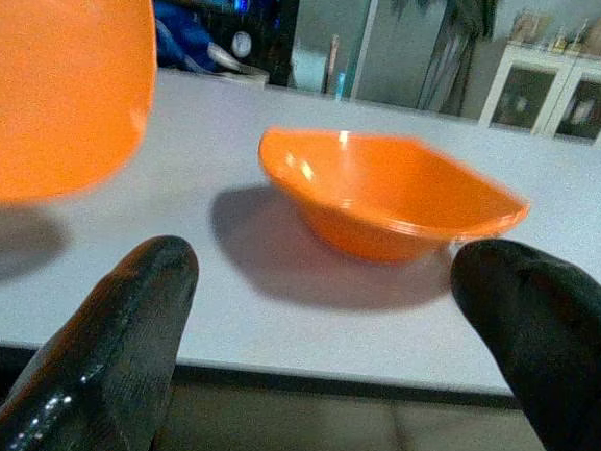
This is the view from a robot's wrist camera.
For this image, is the surface at [454, 285] less than 5 cm away from the camera?
=> No
Would you say the surface at [93, 264] or the surface at [535, 395] is farther from the camera?
=> Probably the surface at [93, 264].
Report the depth value at the surface at [236, 260].
=> The surface at [236, 260] sits about 27.0 cm away.
How much larger is the depth of the surface at [289, 35] than that of the surface at [568, 407]?
=> Roughly 100.9 cm.
The surface at [219, 277] is how far from the camera?
=> The camera is 25.3 cm from the surface at [219, 277].
In three-dimensional space, how far apart are the surface at [289, 35] and the surface at [568, 407]?
=> Around 113.6 cm, point to point.
What's the as-the-crow-flies distance from the surface at [93, 264] to the surface at [454, 285]?
=> Around 20.9 cm.
